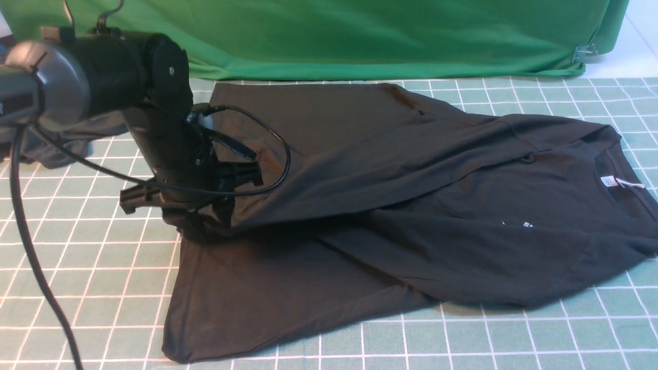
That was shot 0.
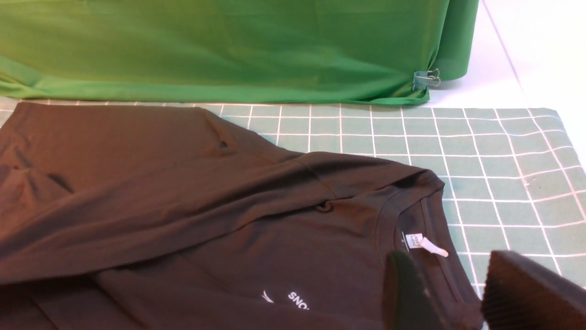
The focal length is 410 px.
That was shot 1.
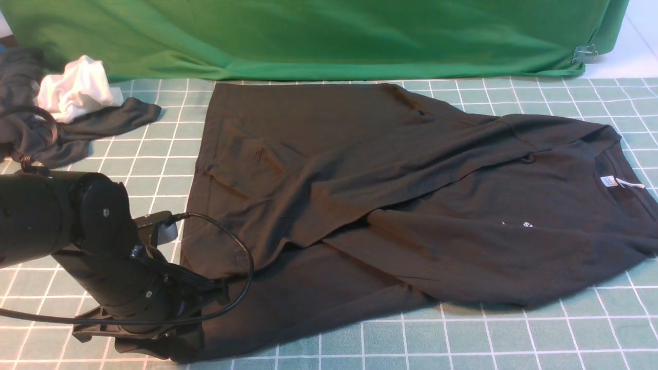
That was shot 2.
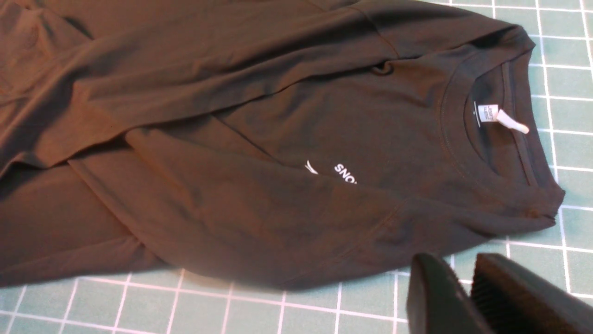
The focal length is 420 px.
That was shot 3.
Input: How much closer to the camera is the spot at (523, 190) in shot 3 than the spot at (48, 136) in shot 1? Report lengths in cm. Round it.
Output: 25 cm
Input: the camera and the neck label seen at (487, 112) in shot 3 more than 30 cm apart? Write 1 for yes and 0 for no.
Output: 1
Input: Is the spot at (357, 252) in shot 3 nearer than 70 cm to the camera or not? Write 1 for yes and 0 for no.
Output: 1
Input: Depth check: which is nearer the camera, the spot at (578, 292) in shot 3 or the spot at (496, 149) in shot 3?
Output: The spot at (578, 292) in shot 3
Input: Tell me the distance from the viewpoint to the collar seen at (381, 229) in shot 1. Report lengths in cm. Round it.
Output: 51 cm
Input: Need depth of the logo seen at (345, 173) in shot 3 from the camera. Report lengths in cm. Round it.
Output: 42 cm
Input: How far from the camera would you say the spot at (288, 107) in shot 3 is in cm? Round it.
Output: 45 cm
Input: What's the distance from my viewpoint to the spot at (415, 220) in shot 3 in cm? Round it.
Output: 39 cm
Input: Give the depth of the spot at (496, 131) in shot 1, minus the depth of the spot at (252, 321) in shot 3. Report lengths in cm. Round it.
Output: 26 cm
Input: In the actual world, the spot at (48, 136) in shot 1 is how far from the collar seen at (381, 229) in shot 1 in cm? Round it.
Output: 52 cm
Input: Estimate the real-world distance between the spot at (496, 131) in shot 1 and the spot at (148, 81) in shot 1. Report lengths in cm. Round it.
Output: 56 cm
